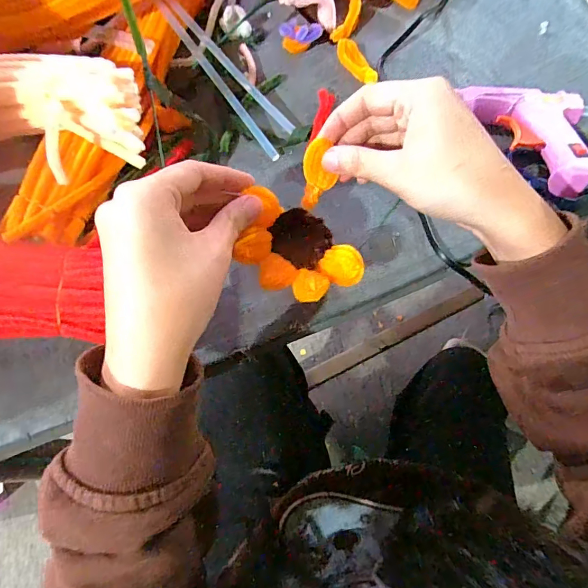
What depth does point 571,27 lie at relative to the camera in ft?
1.206

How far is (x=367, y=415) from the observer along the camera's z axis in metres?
1.014

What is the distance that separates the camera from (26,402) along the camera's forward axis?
0.264m

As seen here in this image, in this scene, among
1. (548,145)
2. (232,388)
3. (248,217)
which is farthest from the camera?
(232,388)

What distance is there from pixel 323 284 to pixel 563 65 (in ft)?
1.030

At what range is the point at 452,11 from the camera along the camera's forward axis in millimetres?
396

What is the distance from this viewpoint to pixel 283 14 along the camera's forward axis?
399 mm

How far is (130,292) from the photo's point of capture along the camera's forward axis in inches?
7.67

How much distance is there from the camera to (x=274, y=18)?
15.77 inches

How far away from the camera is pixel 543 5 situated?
0.378m

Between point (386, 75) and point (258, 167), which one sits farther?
point (386, 75)

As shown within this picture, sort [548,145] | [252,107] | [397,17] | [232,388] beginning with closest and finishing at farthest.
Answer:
[548,145], [252,107], [397,17], [232,388]

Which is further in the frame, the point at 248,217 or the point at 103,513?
the point at 248,217

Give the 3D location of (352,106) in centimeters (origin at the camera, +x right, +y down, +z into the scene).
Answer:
(3.7, -11.8, 25.4)

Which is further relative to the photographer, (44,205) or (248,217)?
(44,205)

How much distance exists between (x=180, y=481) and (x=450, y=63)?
1.331ft

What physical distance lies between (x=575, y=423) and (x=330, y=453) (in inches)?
29.90

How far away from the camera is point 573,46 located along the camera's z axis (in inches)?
14.31

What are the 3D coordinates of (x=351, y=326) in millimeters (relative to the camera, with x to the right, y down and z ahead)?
(154, 87, 1084)

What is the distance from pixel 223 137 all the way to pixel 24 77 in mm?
140

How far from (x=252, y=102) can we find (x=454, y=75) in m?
0.186

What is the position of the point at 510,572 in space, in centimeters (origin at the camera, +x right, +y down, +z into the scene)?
(15.3, 19.8, 28.7)

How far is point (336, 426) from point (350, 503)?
2.075 feet
